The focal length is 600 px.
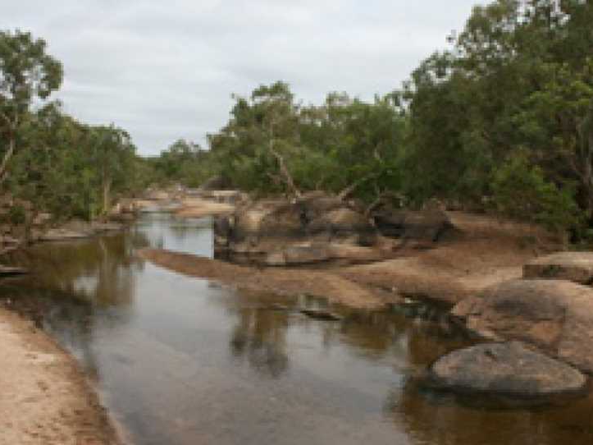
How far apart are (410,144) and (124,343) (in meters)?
32.4

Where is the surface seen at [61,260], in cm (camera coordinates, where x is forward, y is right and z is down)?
(4887, -1898, 309)

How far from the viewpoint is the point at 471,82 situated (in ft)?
126

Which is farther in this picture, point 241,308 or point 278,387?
point 241,308

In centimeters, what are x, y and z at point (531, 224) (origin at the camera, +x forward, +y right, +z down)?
(3604, 1438, 13)

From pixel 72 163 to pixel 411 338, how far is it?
43162mm

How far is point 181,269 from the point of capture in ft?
146

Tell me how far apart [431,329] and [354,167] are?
31.0m

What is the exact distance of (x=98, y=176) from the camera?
79272mm

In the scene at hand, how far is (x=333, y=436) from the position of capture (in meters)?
15.5

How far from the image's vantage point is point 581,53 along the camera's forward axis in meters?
32.9

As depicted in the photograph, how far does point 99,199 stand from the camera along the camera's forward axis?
264 feet

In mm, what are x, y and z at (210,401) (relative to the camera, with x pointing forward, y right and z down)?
(17641, -2530, 5251)

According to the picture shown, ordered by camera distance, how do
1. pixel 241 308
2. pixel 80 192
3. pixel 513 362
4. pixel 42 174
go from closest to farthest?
pixel 513 362 → pixel 241 308 → pixel 42 174 → pixel 80 192

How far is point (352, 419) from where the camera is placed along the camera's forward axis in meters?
16.6

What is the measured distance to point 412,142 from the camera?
4863cm

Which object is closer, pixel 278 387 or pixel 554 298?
pixel 278 387

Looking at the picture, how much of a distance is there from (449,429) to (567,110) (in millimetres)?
18694

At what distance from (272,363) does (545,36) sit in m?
25.4

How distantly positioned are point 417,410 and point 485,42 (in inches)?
1090

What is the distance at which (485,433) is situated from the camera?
15390 mm

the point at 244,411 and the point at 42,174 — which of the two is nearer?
the point at 244,411

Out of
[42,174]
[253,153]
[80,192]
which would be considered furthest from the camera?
[253,153]
